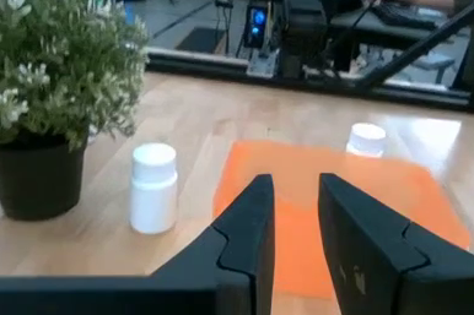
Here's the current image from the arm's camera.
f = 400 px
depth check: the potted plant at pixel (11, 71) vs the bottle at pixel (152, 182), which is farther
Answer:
bottle
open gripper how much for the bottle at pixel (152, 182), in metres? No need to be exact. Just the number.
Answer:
0.04
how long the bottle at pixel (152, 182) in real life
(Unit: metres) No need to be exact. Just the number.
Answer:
0.08
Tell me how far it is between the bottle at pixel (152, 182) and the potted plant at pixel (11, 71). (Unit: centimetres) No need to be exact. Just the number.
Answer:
13
